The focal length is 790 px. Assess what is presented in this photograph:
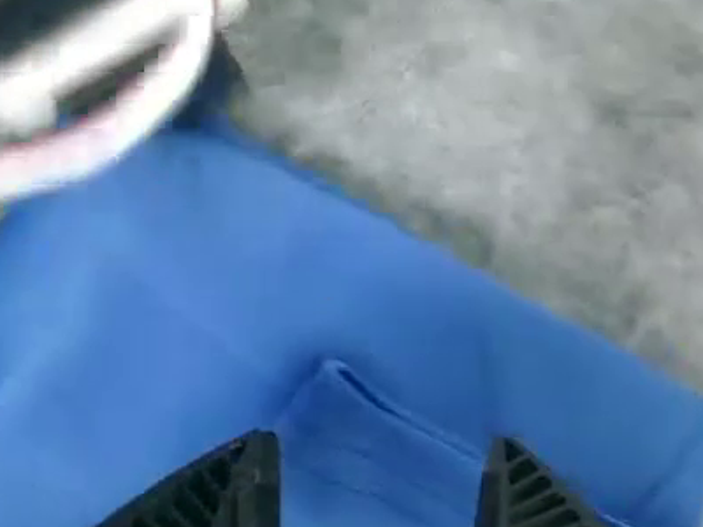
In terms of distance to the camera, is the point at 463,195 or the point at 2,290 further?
the point at 463,195

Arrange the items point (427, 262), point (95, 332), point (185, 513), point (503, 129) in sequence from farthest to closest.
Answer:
point (503, 129) > point (427, 262) > point (95, 332) > point (185, 513)

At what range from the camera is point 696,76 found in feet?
0.686

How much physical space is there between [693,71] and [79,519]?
0.181 m

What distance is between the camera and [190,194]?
163mm

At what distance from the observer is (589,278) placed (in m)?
0.204

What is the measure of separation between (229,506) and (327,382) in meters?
0.057

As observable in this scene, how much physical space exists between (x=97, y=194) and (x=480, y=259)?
9.2 centimetres

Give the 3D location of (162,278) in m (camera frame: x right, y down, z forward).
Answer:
(-0.039, 0.003, 0.161)

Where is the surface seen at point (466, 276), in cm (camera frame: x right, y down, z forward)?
(2.6, 0.3, 18.1)

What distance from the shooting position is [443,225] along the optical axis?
19.7cm

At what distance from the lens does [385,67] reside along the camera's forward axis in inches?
7.63

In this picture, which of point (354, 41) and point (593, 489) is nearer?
point (593, 489)

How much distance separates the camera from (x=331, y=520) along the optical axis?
0.164m

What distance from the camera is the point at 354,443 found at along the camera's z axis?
16.6 cm

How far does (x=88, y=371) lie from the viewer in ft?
0.514

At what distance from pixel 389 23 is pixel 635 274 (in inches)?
3.48

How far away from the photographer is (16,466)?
153 mm

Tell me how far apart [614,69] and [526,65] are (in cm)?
2.3

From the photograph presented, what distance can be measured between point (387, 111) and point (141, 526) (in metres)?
0.122

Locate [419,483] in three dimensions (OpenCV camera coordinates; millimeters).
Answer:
(14, 47, 166)

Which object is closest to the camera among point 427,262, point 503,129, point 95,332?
point 95,332

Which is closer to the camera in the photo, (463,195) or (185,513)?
(185,513)
